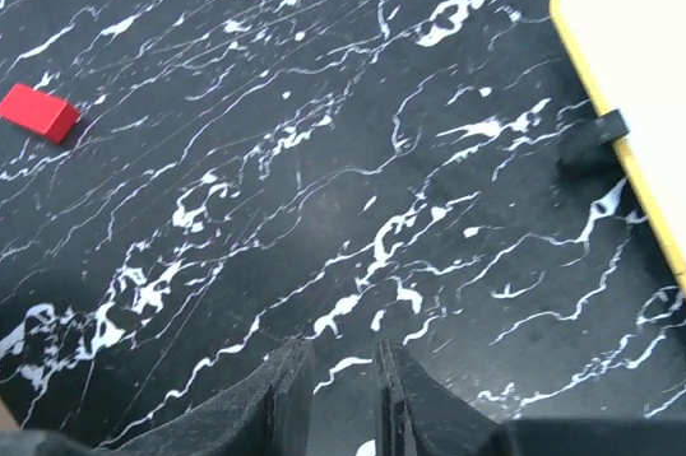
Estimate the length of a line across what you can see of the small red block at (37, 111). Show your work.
Physical size ~ 2.9 cm
Edge pixels: (29, 129), (47, 93)
Apparent size = sqrt((47 - 29)**2 + (129 - 93)**2) = 40 px
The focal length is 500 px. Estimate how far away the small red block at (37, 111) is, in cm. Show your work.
Distance = focal length * physical size / apparent size = 500 * 2.9 / 40 = 36.2 cm
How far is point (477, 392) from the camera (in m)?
0.239
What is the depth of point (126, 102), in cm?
35.5
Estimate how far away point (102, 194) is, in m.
0.332
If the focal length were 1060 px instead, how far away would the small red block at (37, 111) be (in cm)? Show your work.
Distance = focal length * physical size / apparent size = 1060 * 2.9 / 40 = 76.8 cm
